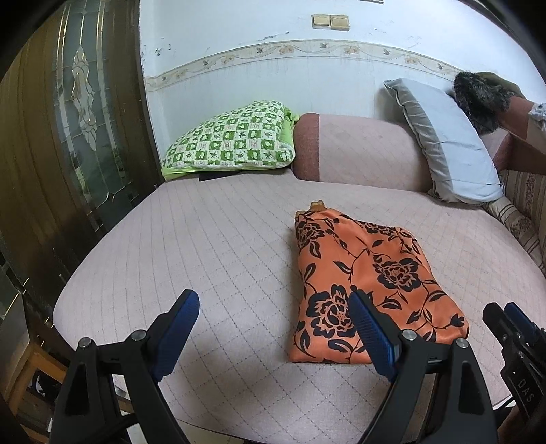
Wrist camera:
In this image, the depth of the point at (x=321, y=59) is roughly 67.5 cm.
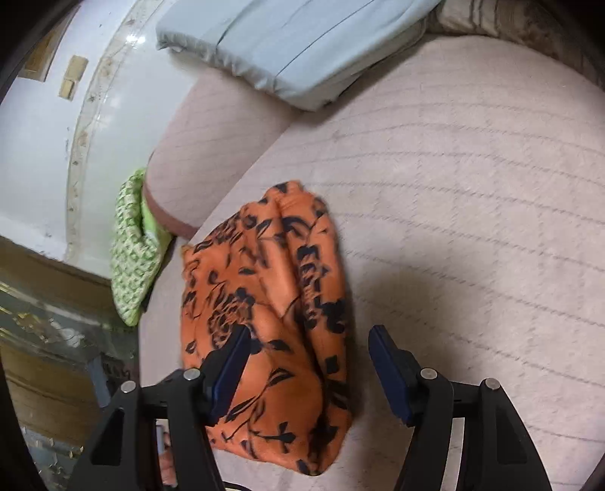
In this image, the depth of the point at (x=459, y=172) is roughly 14.0 cm.
